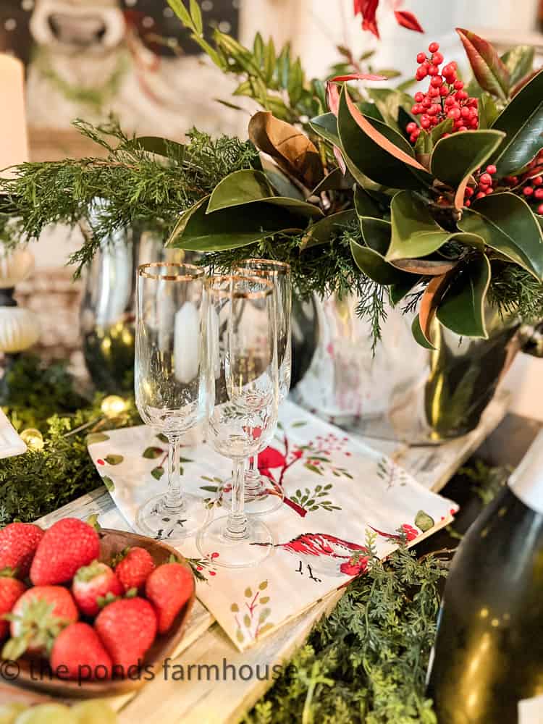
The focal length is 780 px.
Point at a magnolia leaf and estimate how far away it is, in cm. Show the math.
Position in the image: (231, 226)
Edges: (170, 235), (306, 218)
Size in pixels = √((306 − 170)² + (235 − 218)²) = 137 px
Real size ≈ 9.8 cm
Distance from the camera = focal length × real size ÷ size in pixels = 780 × 9.8 ÷ 137 = 55.8 cm
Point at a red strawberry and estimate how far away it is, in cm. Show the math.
Position in the image: (127, 631)
Edges: (121, 675), (131, 598)
Size in pixels = √((131 − 121)² + (675 − 598)²) = 78 px
Real size ≈ 4.4 cm
Distance from the camera = focal length × real size ÷ size in pixels = 780 × 4.4 ÷ 78 = 44.0 cm
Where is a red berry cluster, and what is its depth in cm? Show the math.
Position in the image: (441, 97)
Edges: (430, 43), (448, 134)
Size in pixels = √((448 − 430)² + (134 − 43)²) = 93 px
Real size ≈ 6.1 cm
Distance from the camera = focal length × real size ÷ size in pixels = 780 × 6.1 ÷ 93 = 51.2 cm
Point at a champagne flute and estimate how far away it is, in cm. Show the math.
Position in the image: (240, 405)
Edges: (235, 566), (244, 277)
Size in pixels = √((244 − 235)² + (566 − 277)²) = 289 px
Real size ≈ 20.1 cm
Distance from the camera = focal length × real size ÷ size in pixels = 780 × 20.1 ÷ 289 = 54.2 cm
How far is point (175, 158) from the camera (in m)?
0.595
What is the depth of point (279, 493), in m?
0.649
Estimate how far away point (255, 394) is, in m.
0.544
